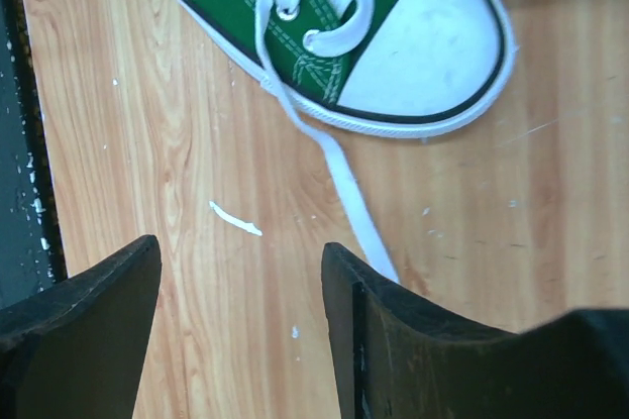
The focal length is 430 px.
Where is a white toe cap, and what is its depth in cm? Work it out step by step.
Pixel: (425, 67)
Edges: (383, 24), (481, 89)
Size in pixels = sqrt((481 - 383)**2 + (89 - 24)**2) = 118 px
Actual size ~ 5.4 cm
Depth = focal length * actual size / size in pixels = 430 * 5.4 / 118 = 19.7 cm
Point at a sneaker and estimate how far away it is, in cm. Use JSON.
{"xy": [369, 36], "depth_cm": 19.3}
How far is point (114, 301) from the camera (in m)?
0.102
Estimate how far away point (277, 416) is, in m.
0.251
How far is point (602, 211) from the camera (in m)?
0.202
